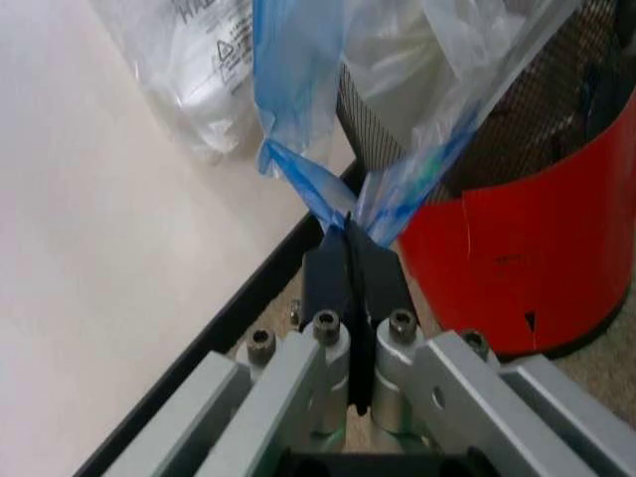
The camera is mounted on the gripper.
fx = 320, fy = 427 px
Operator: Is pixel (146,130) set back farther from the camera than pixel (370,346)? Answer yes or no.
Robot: Yes
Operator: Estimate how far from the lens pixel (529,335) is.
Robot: Pixel (529,335) has a depth from the camera of 27.4 cm.
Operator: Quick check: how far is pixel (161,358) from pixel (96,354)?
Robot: A straight line from pixel (161,358) to pixel (96,354) would be 8.1 cm long.
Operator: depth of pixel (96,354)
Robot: The estimated depth of pixel (96,354) from the camera is 42.8 cm.
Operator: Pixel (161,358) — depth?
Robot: The range from the camera to pixel (161,358) is 47.1 cm.
